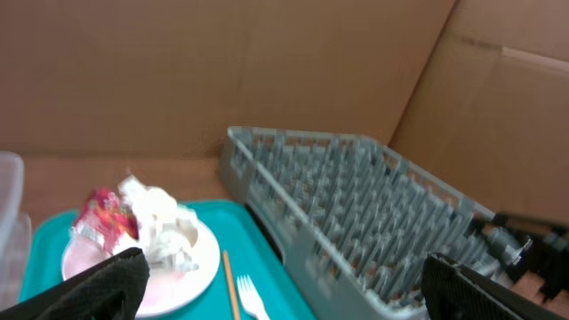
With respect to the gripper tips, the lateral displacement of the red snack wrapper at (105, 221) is 21.3cm left.
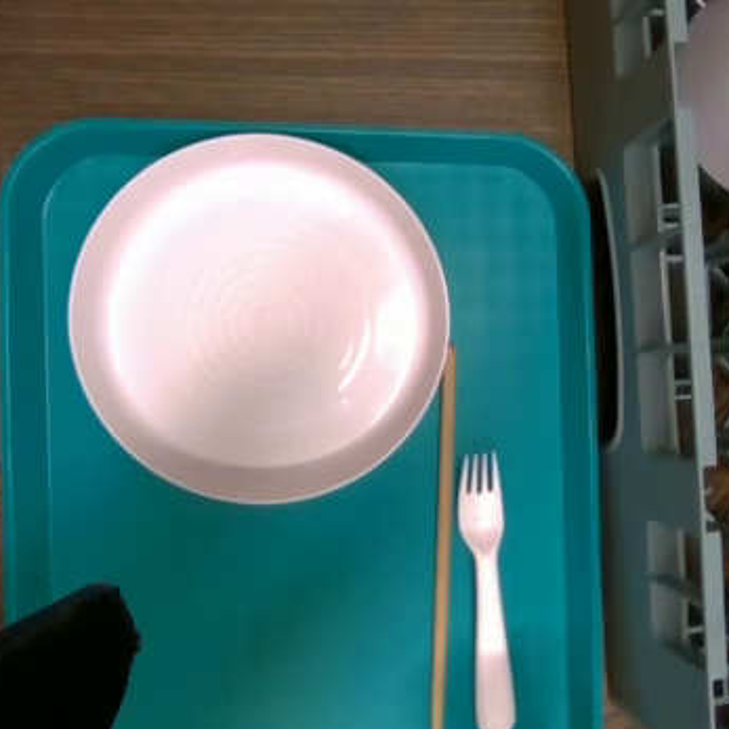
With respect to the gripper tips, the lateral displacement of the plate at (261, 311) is 10.3cm left.
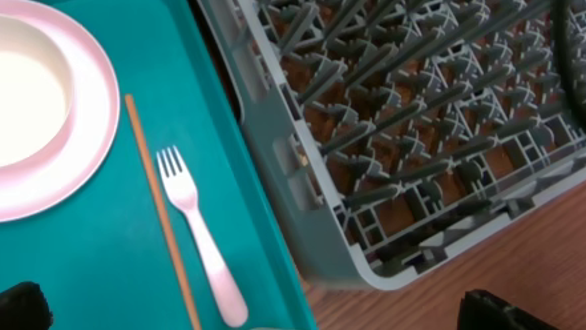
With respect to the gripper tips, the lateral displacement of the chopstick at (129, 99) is 10.8cm left.
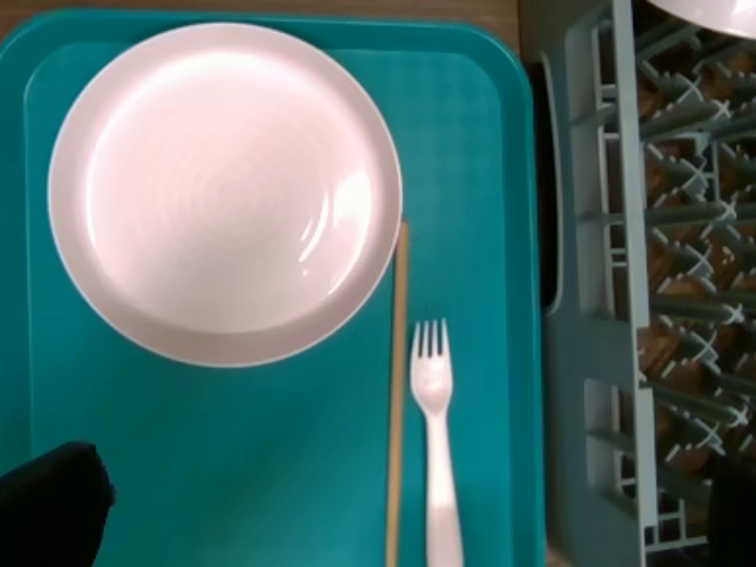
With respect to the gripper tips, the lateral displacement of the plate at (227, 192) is 10.3cm left.
